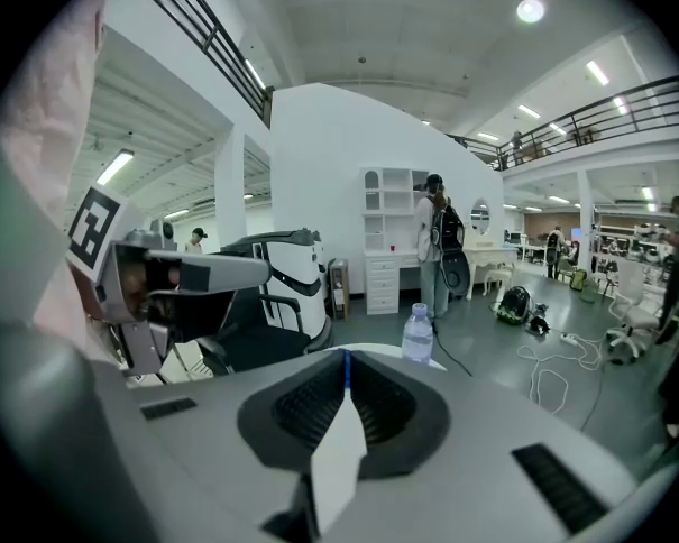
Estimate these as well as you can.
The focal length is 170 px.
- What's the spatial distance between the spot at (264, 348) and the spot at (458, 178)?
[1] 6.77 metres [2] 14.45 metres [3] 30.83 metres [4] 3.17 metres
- [4]
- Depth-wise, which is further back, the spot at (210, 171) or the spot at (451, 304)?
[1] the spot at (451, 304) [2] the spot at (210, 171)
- [2]
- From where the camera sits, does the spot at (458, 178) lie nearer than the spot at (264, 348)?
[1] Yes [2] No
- [2]
